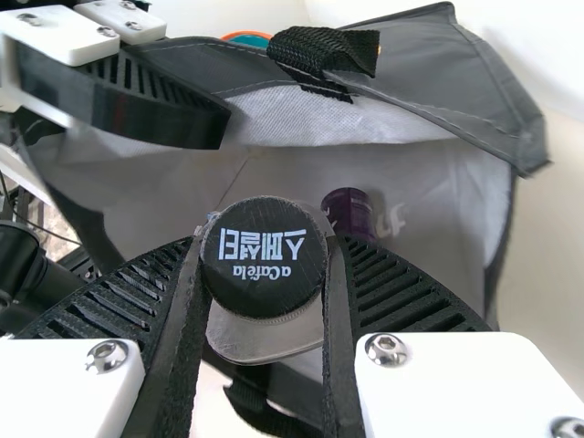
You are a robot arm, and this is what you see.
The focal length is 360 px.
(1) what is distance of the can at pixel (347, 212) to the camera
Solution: 35.1 cm.
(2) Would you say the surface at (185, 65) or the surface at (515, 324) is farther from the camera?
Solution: The surface at (515, 324).
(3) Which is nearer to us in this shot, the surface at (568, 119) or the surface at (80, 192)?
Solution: The surface at (80, 192).
